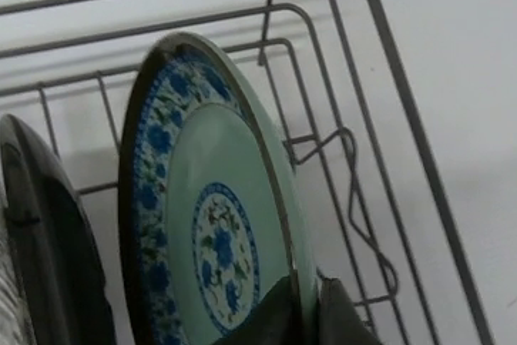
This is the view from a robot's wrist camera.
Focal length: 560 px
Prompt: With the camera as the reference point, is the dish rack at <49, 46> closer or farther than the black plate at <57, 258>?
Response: farther

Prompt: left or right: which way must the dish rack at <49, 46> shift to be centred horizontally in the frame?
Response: right

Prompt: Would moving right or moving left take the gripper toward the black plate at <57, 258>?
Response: left

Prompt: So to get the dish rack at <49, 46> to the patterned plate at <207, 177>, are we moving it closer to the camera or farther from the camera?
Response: closer

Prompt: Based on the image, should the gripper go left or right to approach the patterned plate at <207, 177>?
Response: left

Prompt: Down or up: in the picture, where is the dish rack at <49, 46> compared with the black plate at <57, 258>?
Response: up

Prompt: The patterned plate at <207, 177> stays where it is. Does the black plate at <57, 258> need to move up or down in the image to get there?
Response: up

